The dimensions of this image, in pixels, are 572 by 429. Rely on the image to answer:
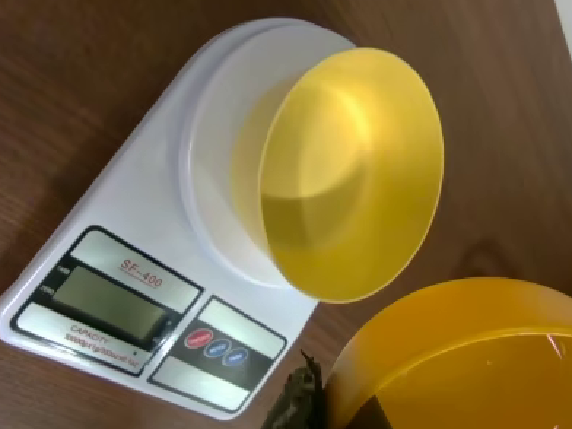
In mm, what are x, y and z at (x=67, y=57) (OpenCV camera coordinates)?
(-94, -68, 219)

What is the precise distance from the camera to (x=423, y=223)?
0.255 m

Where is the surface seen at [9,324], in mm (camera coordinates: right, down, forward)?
(-115, 46, 210)

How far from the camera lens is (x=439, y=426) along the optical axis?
99 millimetres

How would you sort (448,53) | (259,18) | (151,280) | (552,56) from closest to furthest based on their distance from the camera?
(151,280)
(259,18)
(448,53)
(552,56)

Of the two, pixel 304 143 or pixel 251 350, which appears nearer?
pixel 304 143

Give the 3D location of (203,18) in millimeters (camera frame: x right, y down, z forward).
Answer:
(-42, -101, 252)

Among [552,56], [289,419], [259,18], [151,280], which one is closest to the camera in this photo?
[289,419]

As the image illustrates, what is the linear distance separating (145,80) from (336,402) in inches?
8.04

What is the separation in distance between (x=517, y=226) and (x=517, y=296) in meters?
0.470

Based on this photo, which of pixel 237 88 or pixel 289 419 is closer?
pixel 289 419

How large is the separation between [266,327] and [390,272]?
0.084 m

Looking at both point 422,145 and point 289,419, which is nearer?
point 289,419

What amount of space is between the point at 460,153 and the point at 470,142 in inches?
0.69

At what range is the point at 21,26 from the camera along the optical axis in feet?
0.682

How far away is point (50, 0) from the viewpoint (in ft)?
0.696

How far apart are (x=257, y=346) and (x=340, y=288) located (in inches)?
3.05

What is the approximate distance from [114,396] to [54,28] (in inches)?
7.19

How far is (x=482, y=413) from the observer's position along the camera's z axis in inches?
3.87

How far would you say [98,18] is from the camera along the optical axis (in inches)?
8.81

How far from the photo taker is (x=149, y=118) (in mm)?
225

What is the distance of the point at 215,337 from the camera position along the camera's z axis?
267mm

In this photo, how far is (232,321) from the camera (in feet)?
0.885
